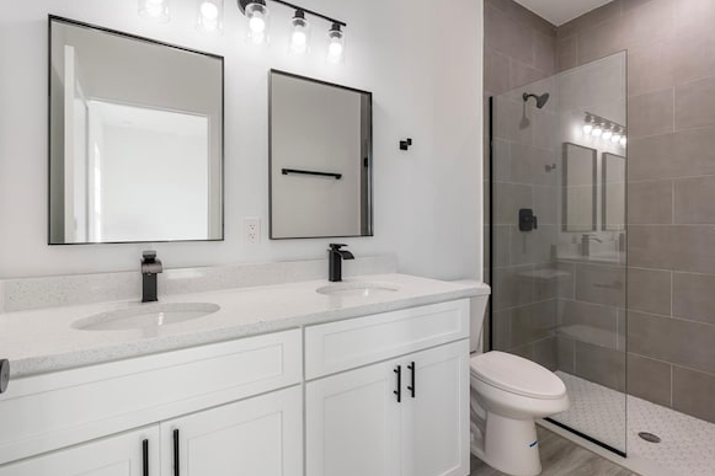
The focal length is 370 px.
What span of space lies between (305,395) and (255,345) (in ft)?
0.79

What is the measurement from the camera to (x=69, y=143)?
4.16 ft

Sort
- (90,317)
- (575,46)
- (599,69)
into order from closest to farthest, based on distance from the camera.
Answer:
(90,317)
(599,69)
(575,46)

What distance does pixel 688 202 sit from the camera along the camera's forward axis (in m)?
2.16

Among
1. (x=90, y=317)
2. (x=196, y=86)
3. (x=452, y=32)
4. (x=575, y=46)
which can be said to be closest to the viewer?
(x=90, y=317)

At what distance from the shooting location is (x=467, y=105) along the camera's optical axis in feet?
7.55

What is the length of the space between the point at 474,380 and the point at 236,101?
5.51 feet

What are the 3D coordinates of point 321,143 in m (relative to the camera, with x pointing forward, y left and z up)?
(1.80, 0.17, 0.46)

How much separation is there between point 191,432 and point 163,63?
1.28m

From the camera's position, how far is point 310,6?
1.74m

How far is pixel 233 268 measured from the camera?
59.8 inches

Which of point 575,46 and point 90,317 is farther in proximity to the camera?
point 575,46

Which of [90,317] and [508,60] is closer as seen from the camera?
[90,317]

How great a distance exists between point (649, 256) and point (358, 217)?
1.93 m

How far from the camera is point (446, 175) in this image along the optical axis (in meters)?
2.22

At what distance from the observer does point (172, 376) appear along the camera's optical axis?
3.09 ft

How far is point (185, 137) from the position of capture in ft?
4.77

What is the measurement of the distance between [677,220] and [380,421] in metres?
2.20

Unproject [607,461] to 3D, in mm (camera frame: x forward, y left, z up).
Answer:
(1801, -1215, -1086)

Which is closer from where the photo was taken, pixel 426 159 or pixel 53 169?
pixel 53 169

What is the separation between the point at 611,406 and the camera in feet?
6.53

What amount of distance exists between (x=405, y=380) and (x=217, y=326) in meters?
0.72

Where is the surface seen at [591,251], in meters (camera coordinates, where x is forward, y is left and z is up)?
(2.06, -1.32, -0.07)
